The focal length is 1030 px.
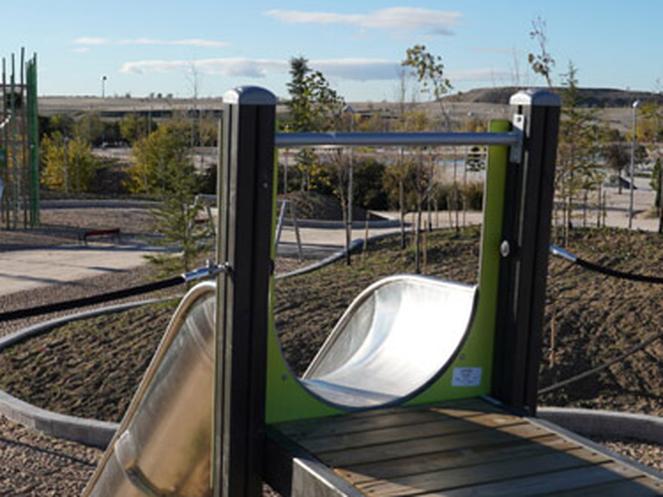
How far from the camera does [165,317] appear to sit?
431 inches

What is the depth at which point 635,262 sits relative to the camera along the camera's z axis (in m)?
11.5

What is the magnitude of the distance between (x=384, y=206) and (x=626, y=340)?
19.8 m

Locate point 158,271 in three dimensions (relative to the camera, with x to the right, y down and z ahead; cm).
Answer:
(-244, 32, 1443)

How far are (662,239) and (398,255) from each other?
10.7 ft

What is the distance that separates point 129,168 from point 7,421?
26.3 meters

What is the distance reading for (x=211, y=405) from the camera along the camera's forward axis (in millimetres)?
4108

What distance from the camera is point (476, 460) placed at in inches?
139

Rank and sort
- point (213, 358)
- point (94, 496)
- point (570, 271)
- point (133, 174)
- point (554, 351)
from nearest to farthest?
point (213, 358) < point (94, 496) < point (554, 351) < point (570, 271) < point (133, 174)

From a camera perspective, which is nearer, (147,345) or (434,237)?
(147,345)

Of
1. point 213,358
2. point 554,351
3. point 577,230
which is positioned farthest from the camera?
point 577,230

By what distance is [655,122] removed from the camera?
1934 cm

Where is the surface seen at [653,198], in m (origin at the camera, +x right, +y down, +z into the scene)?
(9.50, -1.43, 31.77)

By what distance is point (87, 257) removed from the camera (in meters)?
19.1

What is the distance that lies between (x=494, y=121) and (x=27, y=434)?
5.58 metres

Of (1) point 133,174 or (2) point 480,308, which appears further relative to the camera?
(1) point 133,174

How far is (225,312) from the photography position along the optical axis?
3487 mm

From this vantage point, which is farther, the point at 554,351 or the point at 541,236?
the point at 554,351

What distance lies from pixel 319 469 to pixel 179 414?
1.10 m

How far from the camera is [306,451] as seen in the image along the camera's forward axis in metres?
3.44

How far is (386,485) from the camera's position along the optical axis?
3244 mm

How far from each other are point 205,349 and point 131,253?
15.9m

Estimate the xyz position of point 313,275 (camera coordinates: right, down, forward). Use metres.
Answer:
(-0.24, 0.35, 13.50)
